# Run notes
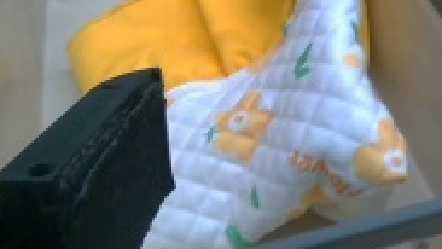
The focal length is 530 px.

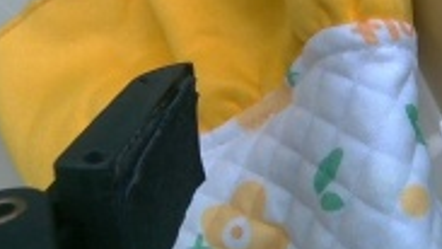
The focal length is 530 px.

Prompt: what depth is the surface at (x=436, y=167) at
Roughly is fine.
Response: The distance from the camera to the surface at (x=436, y=167) is 8 inches.

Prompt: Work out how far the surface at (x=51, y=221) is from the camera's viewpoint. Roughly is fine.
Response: The depth of the surface at (x=51, y=221) is 3 inches.

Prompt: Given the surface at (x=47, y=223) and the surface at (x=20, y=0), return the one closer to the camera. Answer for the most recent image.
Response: Of the surface at (x=47, y=223) and the surface at (x=20, y=0), the camera is closer to the surface at (x=47, y=223).

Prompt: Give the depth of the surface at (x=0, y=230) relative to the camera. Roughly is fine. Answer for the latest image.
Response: The range from the camera to the surface at (x=0, y=230) is 3 inches.

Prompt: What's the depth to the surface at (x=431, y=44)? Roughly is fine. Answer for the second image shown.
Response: The distance from the camera to the surface at (x=431, y=44) is 7 inches.

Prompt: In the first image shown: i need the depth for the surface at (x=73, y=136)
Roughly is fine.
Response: Seen from the camera, the surface at (x=73, y=136) lies at a depth of 3 inches.

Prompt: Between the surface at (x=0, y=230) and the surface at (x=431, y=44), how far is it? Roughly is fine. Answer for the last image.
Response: As the crow flies, the surface at (x=431, y=44) to the surface at (x=0, y=230) is 6 inches.

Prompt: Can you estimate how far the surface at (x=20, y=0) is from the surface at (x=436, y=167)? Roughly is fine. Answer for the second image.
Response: Straight-line distance, the surface at (x=436, y=167) to the surface at (x=20, y=0): 7 inches.

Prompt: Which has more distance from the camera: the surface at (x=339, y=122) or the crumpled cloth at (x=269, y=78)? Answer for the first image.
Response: Ranking the crumpled cloth at (x=269, y=78) and the surface at (x=339, y=122) by depth, the farther comes out as the crumpled cloth at (x=269, y=78).

